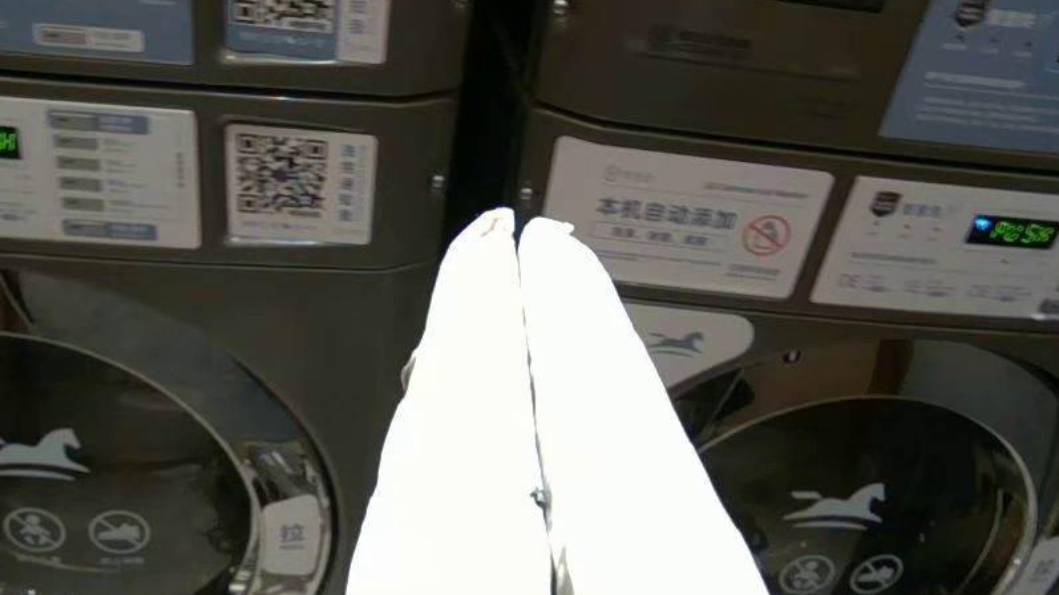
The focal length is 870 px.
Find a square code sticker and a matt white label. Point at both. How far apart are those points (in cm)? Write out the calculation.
Square code sticker: pixel (303, 173), depth ≈ 60.9 cm
Matt white label: pixel (692, 223), depth ≈ 62.7 cm
Offset across the image ≈ 28.0 cm
Depth offset = 62.7 − 60.9 = 1.8 cm
Straight-line distance = √(offset across the image² + depth offset²) = √(28.0² + 1.8²) = 28.1 cm
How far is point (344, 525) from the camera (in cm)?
80.4
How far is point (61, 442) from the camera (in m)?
0.751
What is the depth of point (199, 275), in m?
0.644
